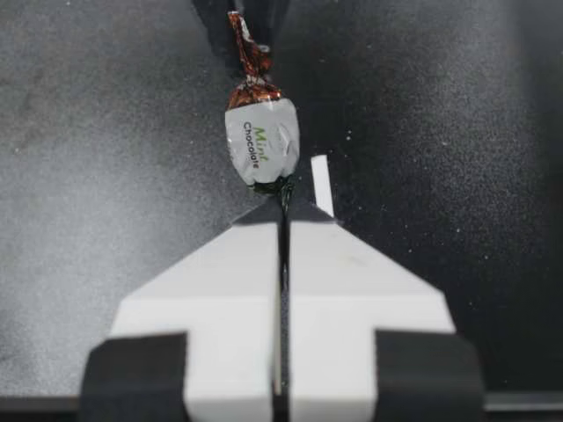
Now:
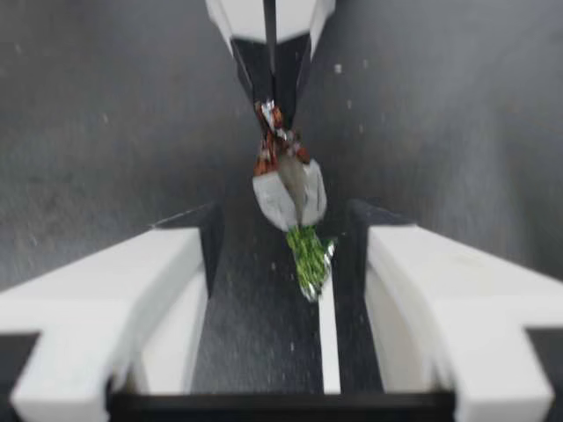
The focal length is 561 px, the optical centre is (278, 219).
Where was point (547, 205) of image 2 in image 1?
[555, 71]
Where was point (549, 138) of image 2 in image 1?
out of view
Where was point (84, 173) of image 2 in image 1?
[55, 69]
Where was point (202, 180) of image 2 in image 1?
[181, 68]
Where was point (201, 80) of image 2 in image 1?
out of view
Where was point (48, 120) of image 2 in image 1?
[6, 9]
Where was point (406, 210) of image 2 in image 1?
[402, 87]
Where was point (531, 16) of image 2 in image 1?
out of view
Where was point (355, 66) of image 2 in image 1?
out of view
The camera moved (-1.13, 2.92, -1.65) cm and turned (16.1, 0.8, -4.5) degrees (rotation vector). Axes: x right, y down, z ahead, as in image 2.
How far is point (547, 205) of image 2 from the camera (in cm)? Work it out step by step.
Match in image 1: (555, 71)
Lens distortion: small
With the camera's turn undone = (555, 71) rotated by (-16.1, -0.8, 4.5) degrees = (542, 253)
Parallax in y = 253 - 205 = 48 px
Pixels from centre = 253 - 219 = 34 px
Depth = (focal length * move down - pixels from centre * move ahead) / parallax = (561 * 2.92 - 34 * (-1.65)) / 48 = (1638.12 - (-56.1)) / 48 = 1694.22 / 48 = 35.3 cm
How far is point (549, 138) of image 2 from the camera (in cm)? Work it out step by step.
Match in image 1: out of view, so can't triangulate
Estimated depth ≈ 38.4 cm
